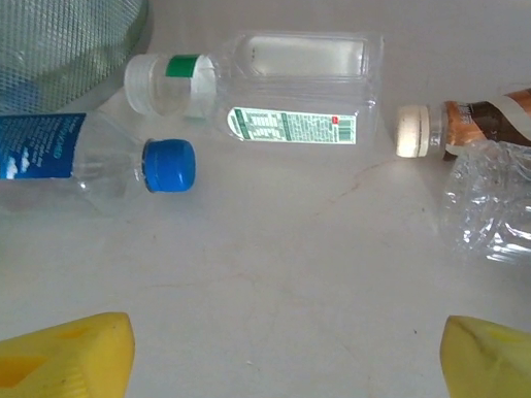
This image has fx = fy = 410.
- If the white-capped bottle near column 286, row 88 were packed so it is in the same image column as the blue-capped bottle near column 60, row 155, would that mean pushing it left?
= yes
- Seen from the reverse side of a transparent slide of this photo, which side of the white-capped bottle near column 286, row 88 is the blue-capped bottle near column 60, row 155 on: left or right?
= right
